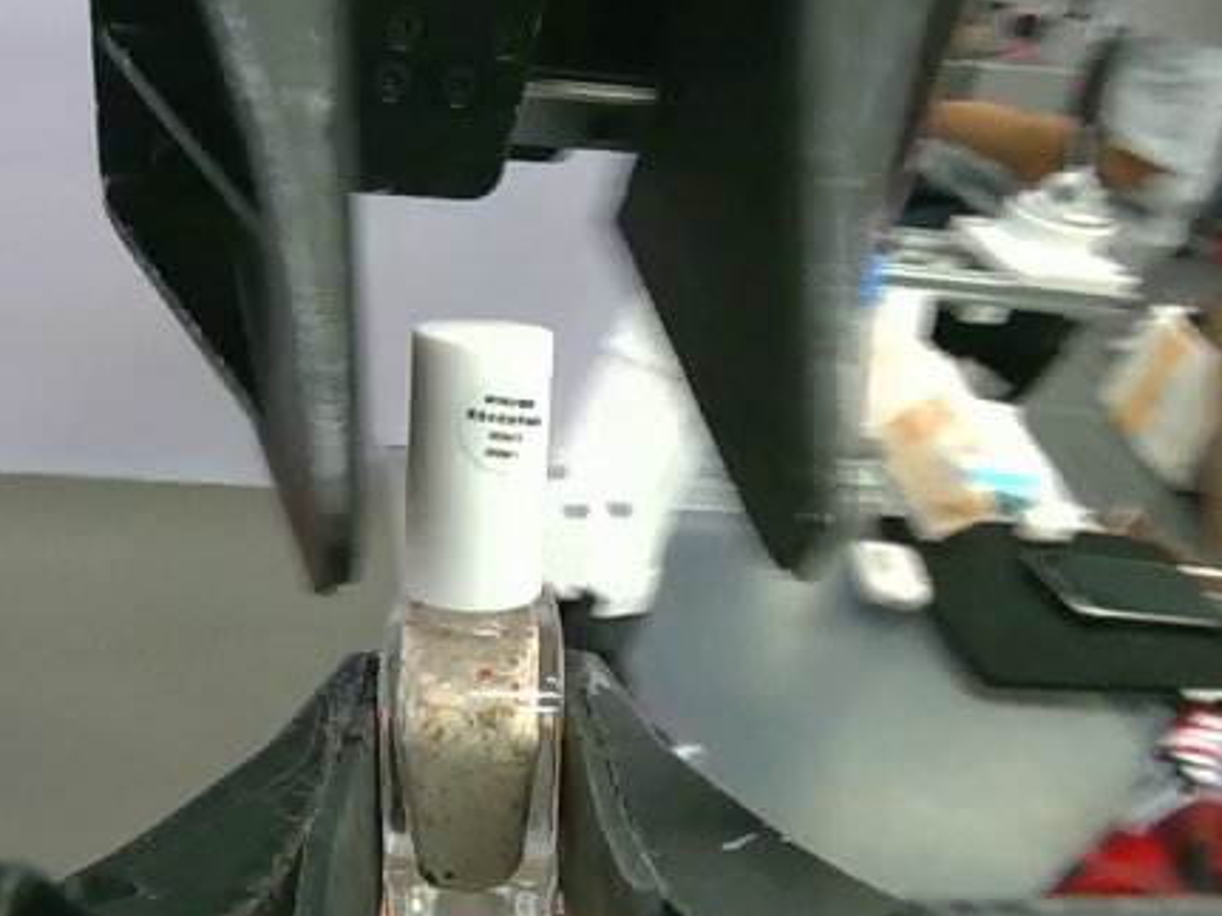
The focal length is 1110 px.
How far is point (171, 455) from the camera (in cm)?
79.7
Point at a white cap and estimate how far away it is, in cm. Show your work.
Pixel: (480, 435)
Edges: (472, 611), (483, 322)
Apparent span = sqrt((483 - 472)^2 + (611 - 322)^2) = 289 px
Physical span ≈ 3.2 cm
Distance from the camera = focal length * physical span / apparent span = 1110 * 3.2 / 289 = 12.3 cm
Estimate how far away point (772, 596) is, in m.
0.780
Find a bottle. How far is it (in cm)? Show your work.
Pixel: (472, 656)
Edges: (389, 626), (559, 626)
Apparent span = 559 - 389 = 170 px
Physical span ≈ 1.9 cm
Distance from the camera = focal length * physical span / apparent span = 1110 * 1.9 / 170 = 12.4 cm
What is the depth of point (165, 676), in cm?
62.8
